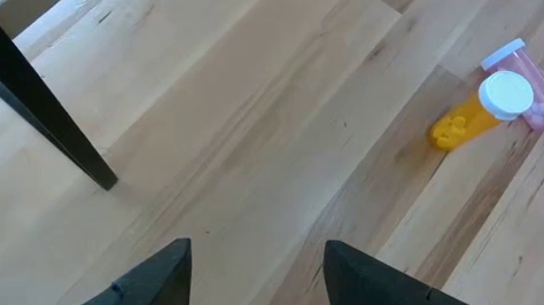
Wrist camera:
**Question:** Find the real distance, not the image one, between the pink bottle at (510,59) and the orange-yellow bottle at (502,100). (Unit: centimeters)
**Answer:** Approx. 8.8 centimetres.

**Question:** What's the actual width across the orange-yellow bottle at (502,100) in centimeters?
**Answer:** Approx. 2.3 centimetres.

**Question:** Please identify which of the pink bottle at (510,59) and the orange-yellow bottle at (502,100) is nearest the camera.
**Answer:** The orange-yellow bottle.

